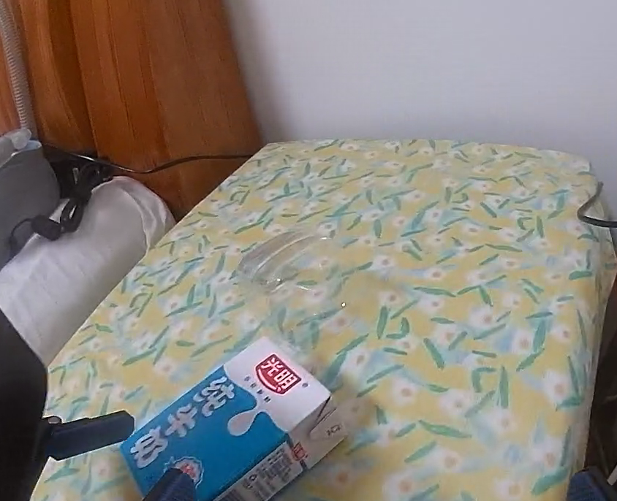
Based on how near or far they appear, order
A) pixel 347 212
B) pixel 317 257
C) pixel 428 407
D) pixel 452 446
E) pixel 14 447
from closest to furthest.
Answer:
1. pixel 14 447
2. pixel 452 446
3. pixel 428 407
4. pixel 317 257
5. pixel 347 212

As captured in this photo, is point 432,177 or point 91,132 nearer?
point 432,177

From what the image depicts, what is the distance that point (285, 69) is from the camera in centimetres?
55.0

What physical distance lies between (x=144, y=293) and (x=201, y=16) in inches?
13.18

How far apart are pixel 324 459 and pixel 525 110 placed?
41.4cm

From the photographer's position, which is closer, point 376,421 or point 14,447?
point 14,447

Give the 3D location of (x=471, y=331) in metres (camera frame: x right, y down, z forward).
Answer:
(0.100, 0.049, 0.261)

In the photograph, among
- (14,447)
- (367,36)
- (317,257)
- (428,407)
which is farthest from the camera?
(367,36)

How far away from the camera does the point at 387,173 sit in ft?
1.462

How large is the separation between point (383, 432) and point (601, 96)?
407 mm

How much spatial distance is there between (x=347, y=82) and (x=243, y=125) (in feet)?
0.495

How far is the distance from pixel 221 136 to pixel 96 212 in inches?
7.21

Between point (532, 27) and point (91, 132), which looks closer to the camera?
point (532, 27)

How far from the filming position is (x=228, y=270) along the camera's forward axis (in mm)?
378

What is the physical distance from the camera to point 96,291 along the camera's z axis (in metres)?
0.418

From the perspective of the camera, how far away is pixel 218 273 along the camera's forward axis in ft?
1.242

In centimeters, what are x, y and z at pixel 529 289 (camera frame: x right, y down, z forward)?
(14.8, 2.2, 27.7)

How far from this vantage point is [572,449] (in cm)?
18.8

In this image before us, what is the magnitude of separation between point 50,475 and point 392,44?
1.700 feet

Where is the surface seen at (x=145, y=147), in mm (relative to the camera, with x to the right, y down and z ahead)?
(-189, -125, 493)

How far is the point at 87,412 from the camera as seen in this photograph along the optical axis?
0.289 metres

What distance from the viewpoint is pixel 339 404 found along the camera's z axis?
0.245 metres

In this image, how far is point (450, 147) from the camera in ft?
1.513
